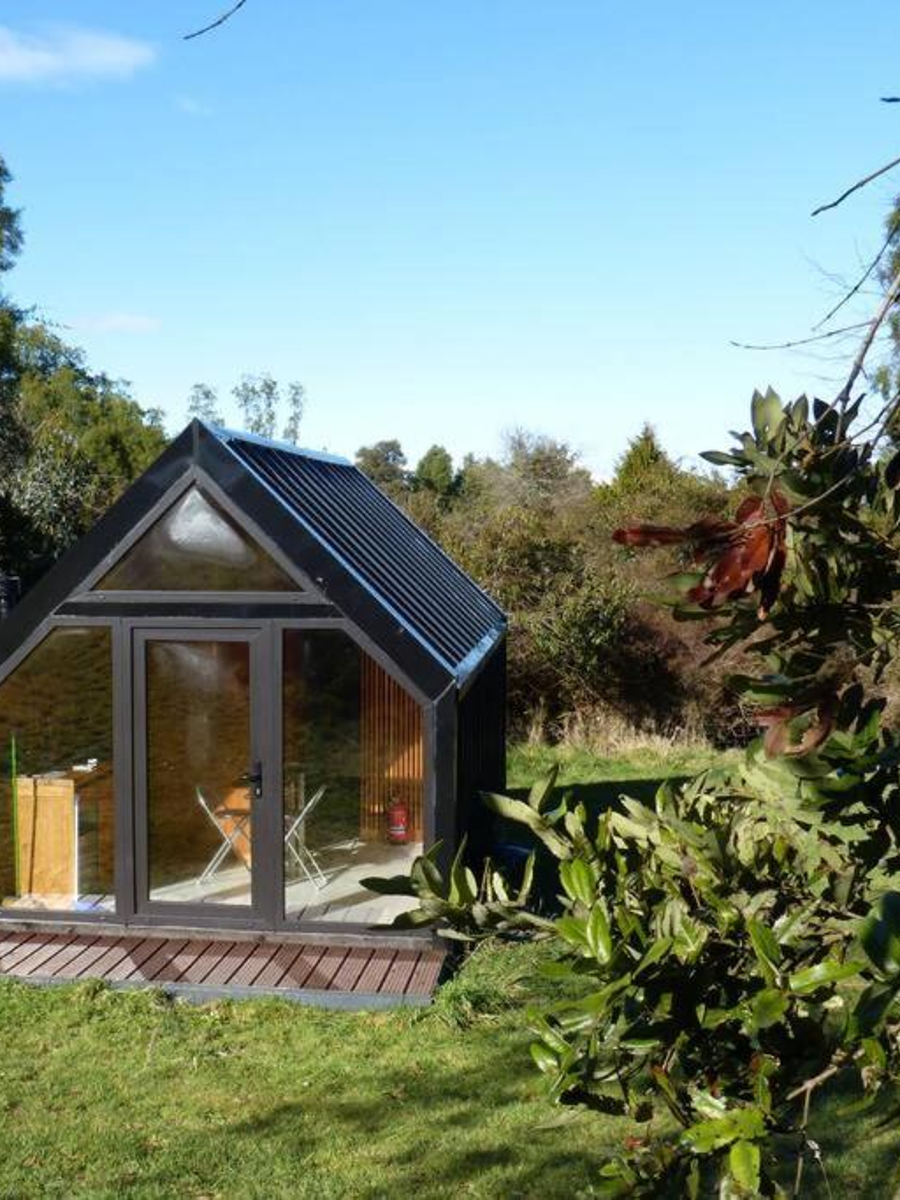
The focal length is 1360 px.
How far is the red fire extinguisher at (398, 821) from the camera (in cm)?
903.1
